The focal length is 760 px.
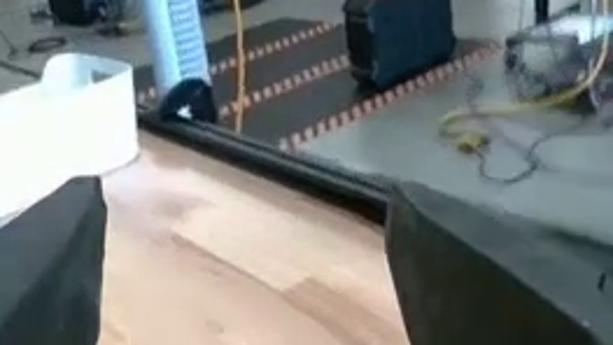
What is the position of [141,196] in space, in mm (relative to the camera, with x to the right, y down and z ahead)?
(-136, 20, 612)

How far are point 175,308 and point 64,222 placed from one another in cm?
38.1

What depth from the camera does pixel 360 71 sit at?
360.1 centimetres

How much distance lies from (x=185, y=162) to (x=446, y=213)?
0.588 m

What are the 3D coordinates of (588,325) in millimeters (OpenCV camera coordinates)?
(23, 13, 71)

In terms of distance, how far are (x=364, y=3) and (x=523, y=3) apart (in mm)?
1221

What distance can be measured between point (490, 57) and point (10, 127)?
11.229 feet

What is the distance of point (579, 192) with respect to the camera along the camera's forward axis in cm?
247.0

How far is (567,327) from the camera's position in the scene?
0.074m

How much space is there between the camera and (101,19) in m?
4.982

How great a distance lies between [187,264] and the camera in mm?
503

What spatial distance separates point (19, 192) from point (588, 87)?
110.66 inches

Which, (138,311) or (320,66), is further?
(320,66)

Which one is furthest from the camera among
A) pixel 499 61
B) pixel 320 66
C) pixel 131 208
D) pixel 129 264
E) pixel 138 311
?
pixel 320 66

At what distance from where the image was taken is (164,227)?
555 millimetres

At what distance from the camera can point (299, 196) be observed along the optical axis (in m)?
0.583

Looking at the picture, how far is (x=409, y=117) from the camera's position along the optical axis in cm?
318.7

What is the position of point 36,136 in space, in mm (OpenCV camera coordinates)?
(-223, -28, 598)

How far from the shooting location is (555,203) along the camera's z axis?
2.427m

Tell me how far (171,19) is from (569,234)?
50.05 inches

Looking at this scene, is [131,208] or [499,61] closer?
[131,208]

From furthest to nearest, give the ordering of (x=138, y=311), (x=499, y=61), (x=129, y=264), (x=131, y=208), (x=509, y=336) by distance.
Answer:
(x=499, y=61)
(x=131, y=208)
(x=129, y=264)
(x=138, y=311)
(x=509, y=336)

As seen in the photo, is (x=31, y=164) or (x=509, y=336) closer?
(x=509, y=336)
